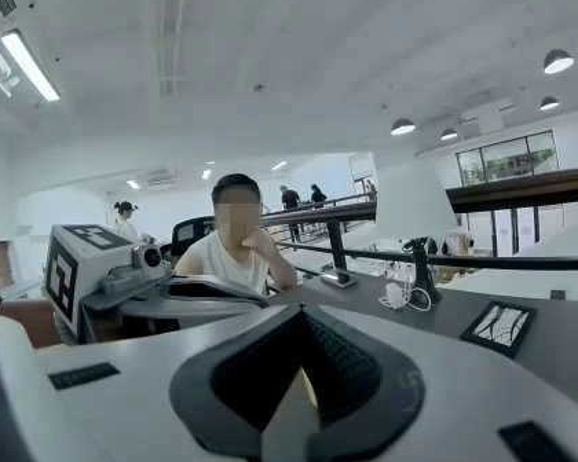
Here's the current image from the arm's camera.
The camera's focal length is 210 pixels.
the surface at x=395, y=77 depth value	3.20 meters
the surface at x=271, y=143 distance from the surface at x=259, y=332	4.53 meters
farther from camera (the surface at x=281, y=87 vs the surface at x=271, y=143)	the surface at x=271, y=143
